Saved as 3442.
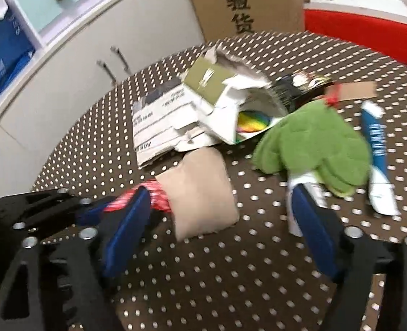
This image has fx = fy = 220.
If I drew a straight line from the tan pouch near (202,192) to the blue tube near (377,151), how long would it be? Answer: 0.133 m.
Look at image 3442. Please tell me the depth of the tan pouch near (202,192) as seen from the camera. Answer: 0.159 m.
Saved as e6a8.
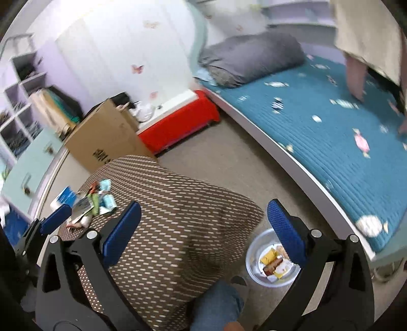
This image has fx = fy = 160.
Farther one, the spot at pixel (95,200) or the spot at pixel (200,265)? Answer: The spot at pixel (95,200).
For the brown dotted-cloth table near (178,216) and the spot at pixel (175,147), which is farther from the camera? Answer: The spot at pixel (175,147).
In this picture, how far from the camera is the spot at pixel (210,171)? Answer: 1.240 m.
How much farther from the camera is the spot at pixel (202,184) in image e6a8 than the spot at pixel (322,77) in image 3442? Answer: 0.149 m.
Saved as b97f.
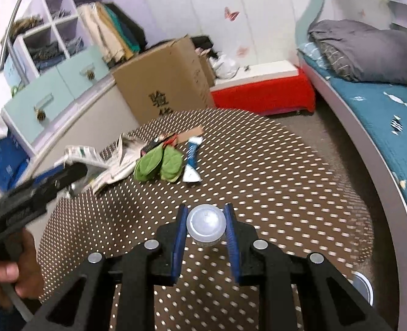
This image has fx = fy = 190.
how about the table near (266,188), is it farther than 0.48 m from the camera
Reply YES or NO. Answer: NO.
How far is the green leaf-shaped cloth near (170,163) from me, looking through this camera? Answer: 0.278 m.
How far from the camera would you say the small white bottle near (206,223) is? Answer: 0.112 m.
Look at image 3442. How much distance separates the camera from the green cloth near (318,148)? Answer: 0.133 m.
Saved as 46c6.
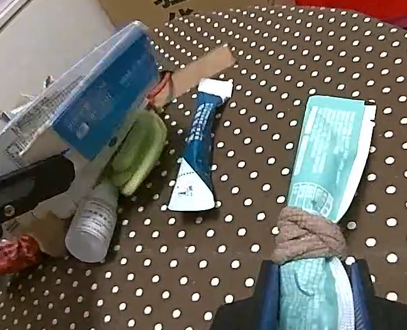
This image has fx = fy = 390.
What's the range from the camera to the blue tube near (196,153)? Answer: 0.209 m.
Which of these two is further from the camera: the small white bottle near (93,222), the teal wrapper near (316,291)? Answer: The small white bottle.
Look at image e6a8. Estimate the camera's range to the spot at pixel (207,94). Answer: 1.528 m.
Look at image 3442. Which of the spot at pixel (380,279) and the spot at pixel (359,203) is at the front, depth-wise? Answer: The spot at pixel (380,279).
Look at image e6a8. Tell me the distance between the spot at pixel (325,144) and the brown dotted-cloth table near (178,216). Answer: 0.603 m.
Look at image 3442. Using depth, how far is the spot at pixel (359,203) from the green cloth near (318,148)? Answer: 0.054 m.
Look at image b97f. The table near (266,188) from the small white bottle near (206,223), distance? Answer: 0.129 m.
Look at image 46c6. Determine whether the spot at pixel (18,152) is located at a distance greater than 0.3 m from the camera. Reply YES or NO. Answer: NO.
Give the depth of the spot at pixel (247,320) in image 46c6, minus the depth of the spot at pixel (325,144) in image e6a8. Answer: -0.402 m.
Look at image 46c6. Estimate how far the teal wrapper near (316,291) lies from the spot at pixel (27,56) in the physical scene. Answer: 0.942 m.
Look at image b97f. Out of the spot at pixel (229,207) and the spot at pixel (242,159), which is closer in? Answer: The spot at pixel (229,207).
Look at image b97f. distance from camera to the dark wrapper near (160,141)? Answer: 0.328 m.
